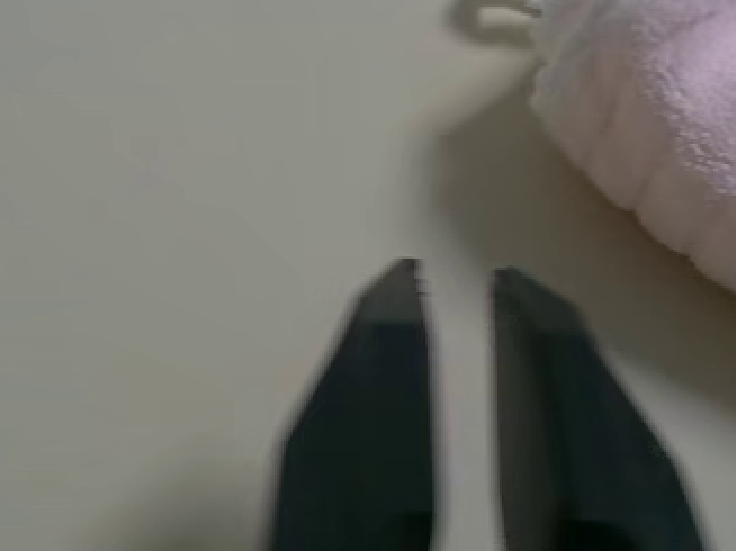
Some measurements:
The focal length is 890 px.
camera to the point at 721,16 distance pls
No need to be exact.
The depth is 17 cm.
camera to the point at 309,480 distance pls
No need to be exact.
The depth is 9 cm.
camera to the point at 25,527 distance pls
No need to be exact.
The depth is 15 cm.
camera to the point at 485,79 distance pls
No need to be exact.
The depth is 21 cm.
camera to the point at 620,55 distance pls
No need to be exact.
The depth is 17 cm.
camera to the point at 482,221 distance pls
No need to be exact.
The depth is 19 cm.
